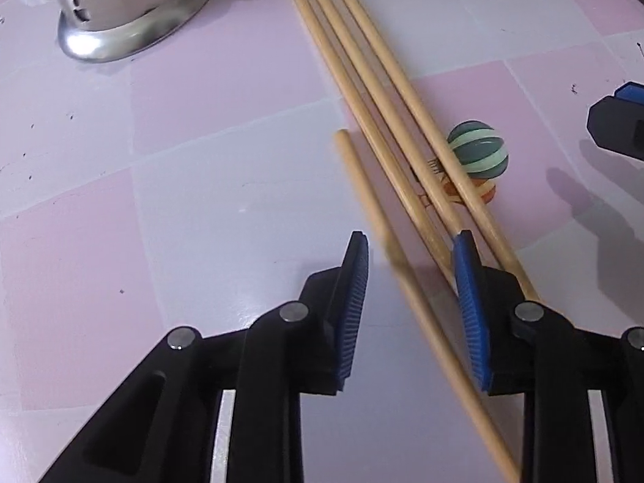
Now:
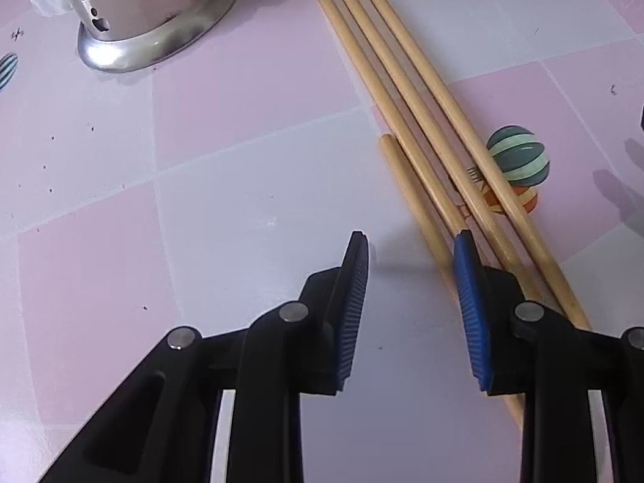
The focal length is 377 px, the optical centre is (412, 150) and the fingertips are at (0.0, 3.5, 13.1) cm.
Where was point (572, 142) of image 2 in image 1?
[531, 138]
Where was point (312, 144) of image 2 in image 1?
[281, 135]
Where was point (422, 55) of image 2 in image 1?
[389, 51]
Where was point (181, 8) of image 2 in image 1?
[160, 1]
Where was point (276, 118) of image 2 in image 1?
[248, 109]
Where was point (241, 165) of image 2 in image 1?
[215, 155]
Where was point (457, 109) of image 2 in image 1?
[420, 104]
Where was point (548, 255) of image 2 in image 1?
[506, 246]
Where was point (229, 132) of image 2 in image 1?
[203, 122]
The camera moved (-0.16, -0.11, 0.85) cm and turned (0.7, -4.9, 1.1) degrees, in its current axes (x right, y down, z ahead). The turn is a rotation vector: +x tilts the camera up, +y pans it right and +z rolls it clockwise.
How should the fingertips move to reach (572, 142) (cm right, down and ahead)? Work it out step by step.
Same point in image 1: (531, 138)
Lens distortion: small
Without the rotation = (531, 138) rotated by (-0.7, 4.9, -1.1) degrees = (567, 140)
Disparity in x = 567 - 572 = -5 px, too small to triangulate
Depth by eye ≈ 17.0 cm
Right of the camera ≈ 7.7 cm
Down from the camera ≈ -0.4 cm
From the fingertips = (right, down, depth) - fingertips = (7.7, -0.4, 17.0) - (0.0, 3.5, 13.1) = (7.7, -3.9, 3.9) cm
Would closing now pinch that exact spot? no
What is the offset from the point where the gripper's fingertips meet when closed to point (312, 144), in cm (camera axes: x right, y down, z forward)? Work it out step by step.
Same point in image 1: (281, 135)
Lens distortion: small
Without the rotation = (281, 135) rotated by (-0.7, 4.9, -1.1) degrees = (316, 142)
Disparity in x = 316 - 312 = 4 px, too small to triangulate
Depth by eye ≈ 15.1 cm
Right of the camera = (x - centre x) × depth / focal length = (312 - 412) × 15.1 / 377 = -4.0 cm
Down from the camera = (y - centre y) × depth / focal length = (144 - 150) × 15.1 / 377 = -0.2 cm
From the fingertips = (right, down, depth) - fingertips = (-4.0, -0.2, 15.1) - (0.0, 3.5, 13.1) = (-4.0, -3.7, 2.0) cm
Would closing now pinch that exact spot? no
